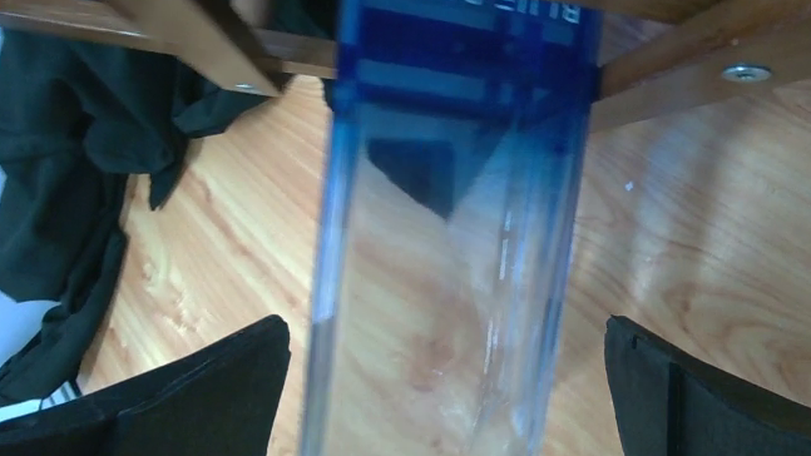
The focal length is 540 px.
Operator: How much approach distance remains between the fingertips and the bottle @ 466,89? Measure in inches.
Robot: 0.9 inches
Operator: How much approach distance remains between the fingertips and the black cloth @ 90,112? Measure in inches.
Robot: 8.2 inches
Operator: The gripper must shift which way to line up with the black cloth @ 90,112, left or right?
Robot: left
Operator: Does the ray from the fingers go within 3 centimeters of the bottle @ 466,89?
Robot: no
